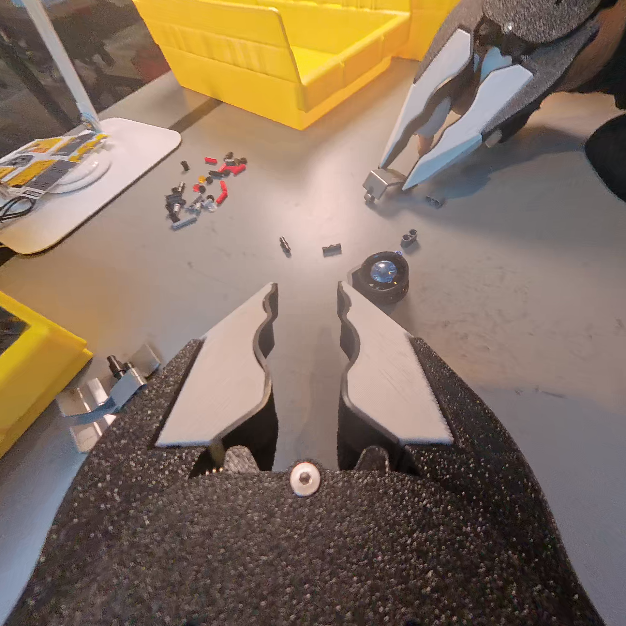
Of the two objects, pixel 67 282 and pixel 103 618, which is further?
pixel 67 282

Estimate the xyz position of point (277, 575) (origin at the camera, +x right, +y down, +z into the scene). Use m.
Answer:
(-0.005, 0.041, 0.041)

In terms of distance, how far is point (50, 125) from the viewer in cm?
189.9

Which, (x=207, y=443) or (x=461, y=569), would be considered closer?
(x=461, y=569)

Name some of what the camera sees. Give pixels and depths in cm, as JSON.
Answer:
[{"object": "black wheel assembly", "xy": [384, 276], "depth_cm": 16.6}]

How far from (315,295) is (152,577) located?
17.5 centimetres

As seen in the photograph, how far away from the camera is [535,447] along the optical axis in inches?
5.60

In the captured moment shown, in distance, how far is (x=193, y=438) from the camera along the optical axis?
0.063 meters

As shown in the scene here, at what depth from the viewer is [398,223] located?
9.12 inches

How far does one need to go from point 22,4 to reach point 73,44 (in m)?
0.416

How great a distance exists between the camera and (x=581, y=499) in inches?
5.11

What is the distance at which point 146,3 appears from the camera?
32.0 cm

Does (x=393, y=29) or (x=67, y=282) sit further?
(x=393, y=29)

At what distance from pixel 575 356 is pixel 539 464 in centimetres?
7.2

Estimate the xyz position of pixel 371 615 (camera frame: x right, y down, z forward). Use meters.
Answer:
(0.008, 0.043, 0.037)

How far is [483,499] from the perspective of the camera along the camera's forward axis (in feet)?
0.174

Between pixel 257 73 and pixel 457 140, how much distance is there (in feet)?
0.772

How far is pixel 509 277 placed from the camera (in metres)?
0.194
